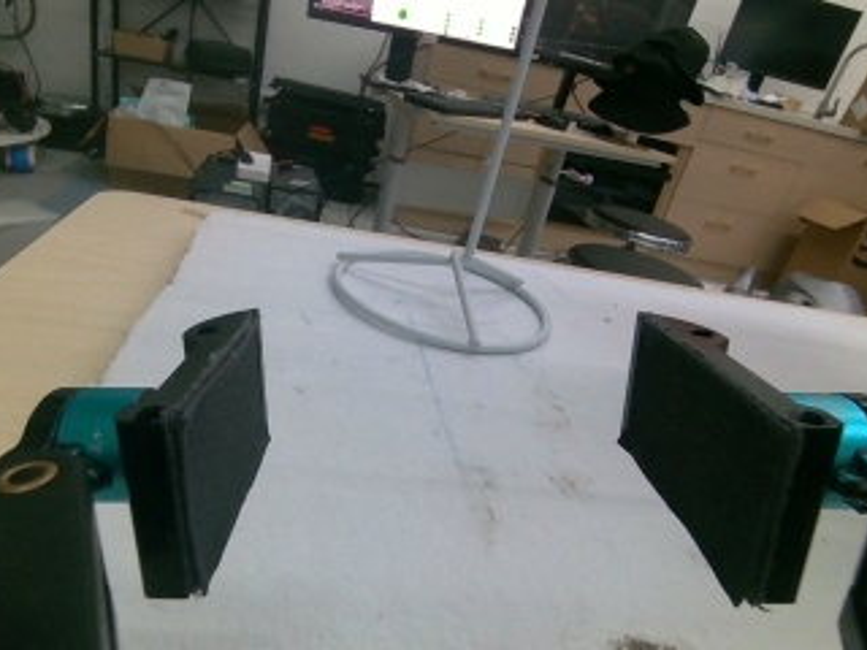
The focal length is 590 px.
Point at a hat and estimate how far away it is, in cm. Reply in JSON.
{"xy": [646, 88], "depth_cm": 162.1}
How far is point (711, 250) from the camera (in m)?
2.982
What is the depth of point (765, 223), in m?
2.933
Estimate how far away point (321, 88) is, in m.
2.750
